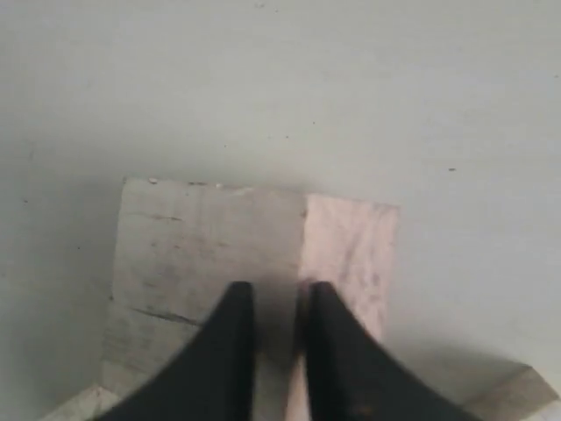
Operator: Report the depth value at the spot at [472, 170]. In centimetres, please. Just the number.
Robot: 19.4
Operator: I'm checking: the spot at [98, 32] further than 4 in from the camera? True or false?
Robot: True
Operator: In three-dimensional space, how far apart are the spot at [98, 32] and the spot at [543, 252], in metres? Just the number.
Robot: 0.249
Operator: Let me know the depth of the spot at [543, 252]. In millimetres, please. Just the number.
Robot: 187
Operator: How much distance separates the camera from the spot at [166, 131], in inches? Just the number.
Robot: 9.1
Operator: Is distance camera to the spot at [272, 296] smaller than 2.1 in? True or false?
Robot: False
